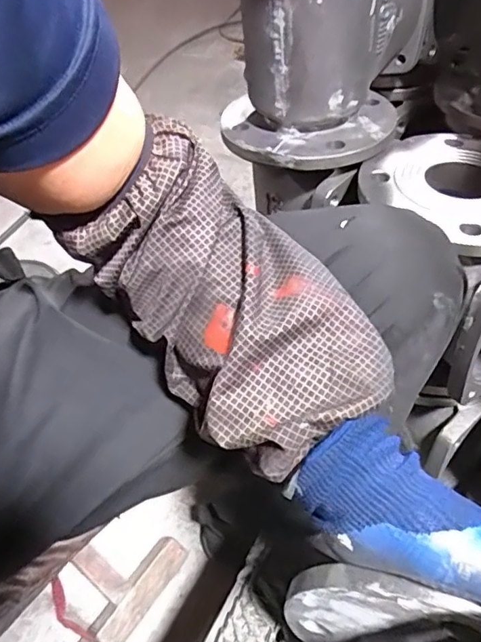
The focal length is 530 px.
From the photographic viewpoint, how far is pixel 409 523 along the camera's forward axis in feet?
0.777

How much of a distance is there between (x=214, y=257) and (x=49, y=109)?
11.2 cm

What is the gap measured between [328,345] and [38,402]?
0.643 ft

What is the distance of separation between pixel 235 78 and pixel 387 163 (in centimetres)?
141.5

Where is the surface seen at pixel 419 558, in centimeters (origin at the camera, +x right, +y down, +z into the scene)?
(7.8, 10.1, 23.5)

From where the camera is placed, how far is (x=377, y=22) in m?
0.444

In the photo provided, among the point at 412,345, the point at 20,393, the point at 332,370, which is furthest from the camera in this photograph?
the point at 20,393

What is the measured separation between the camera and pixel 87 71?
0.716ft

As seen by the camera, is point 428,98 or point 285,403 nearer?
point 285,403

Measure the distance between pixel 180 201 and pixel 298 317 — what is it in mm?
91

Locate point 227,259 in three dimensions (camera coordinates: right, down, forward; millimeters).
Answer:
(-7, -34, 291)

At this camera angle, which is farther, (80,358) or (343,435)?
(80,358)

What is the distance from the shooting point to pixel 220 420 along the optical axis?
0.271 meters

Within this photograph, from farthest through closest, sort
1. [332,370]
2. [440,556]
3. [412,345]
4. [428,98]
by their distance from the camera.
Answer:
[428,98] > [412,345] > [332,370] > [440,556]

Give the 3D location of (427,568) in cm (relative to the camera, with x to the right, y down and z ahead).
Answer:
(8.1, 10.6, 23.5)

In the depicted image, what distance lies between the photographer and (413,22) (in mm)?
490

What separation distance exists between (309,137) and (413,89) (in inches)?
7.67

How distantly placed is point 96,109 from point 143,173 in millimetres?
48

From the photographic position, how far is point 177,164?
0.279m

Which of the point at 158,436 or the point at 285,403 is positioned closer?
the point at 285,403

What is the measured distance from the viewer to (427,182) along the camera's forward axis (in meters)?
0.458

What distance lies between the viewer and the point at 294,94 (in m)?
0.459

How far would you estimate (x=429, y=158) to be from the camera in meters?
0.480
